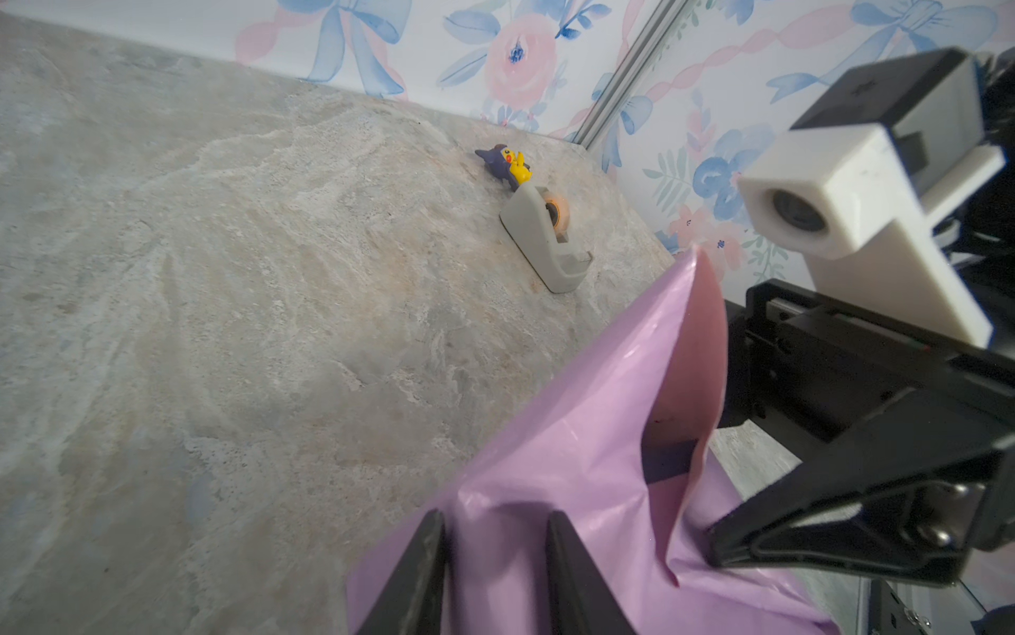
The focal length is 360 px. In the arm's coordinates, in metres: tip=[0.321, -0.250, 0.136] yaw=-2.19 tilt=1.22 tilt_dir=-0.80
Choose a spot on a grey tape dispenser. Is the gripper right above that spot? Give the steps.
Grey tape dispenser: pixel (543, 236)
Going straight down, the gripper lands at: (496, 531)
Error right in the image ≈ 0.105 m
Error up in the image ≈ 0.299 m
Image right, in the arm's axes = (cos(yaw), sin(yaw)) = (cos(-2.19), sin(-2.19)) = (-0.580, -0.814)
Image up, in the arm's axes = (-sin(yaw), cos(yaw)) = (0.814, -0.580)
Move = error right × image right + error up × image up = 0.105 × (-0.580, -0.814) + 0.299 × (0.814, -0.580) = (0.182, -0.259) m
Goal = tip + move = (0.321, -0.250) + (0.182, -0.259) = (0.503, -0.509) m
Length of the move = √(0.182² + (-0.259)²) = 0.317 m
Lined up (within 0.02 m)? 0.317 ≥ 0.02, so no
